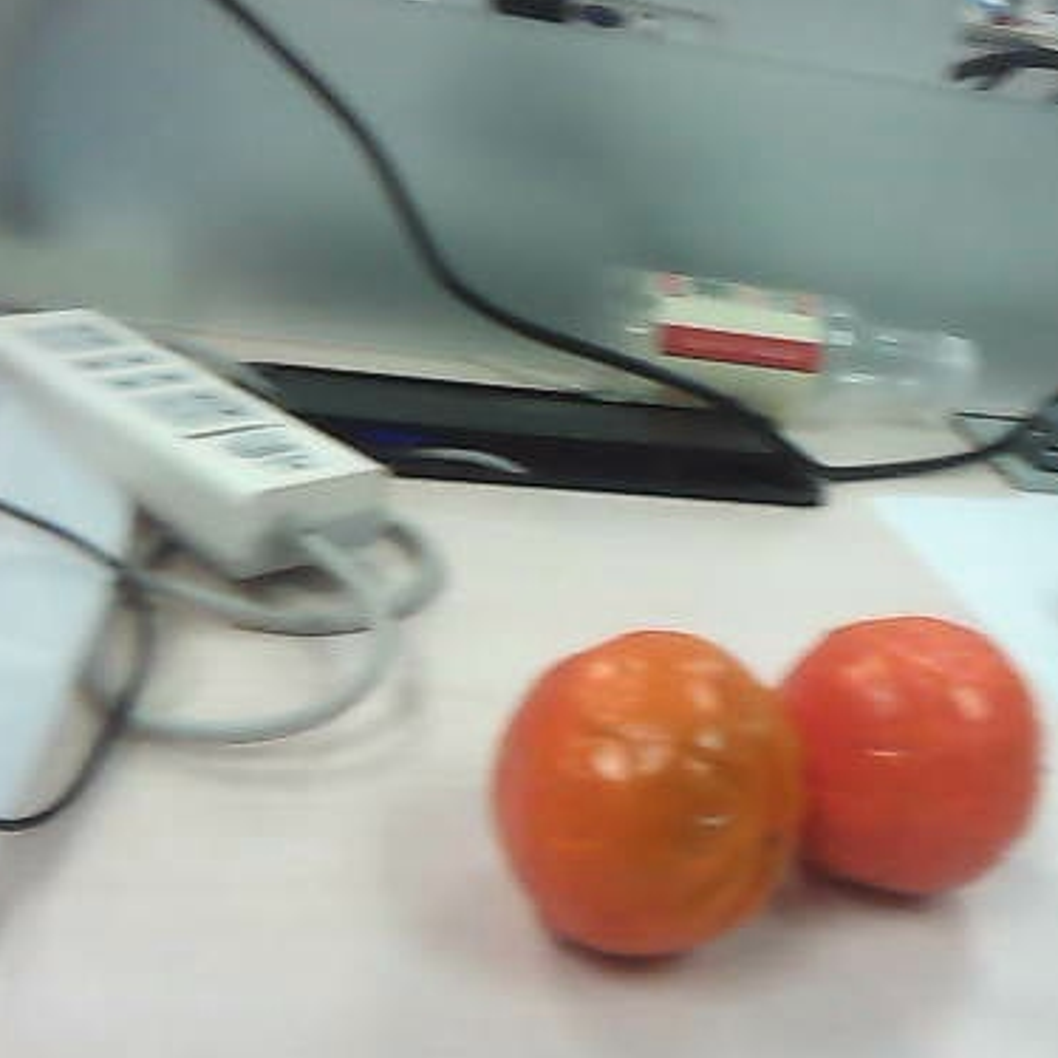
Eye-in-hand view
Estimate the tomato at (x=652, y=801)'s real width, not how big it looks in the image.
Roughly 71 mm.
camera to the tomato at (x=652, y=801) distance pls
Roughly 282 mm.
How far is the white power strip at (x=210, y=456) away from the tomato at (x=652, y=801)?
Roughly 225 mm.
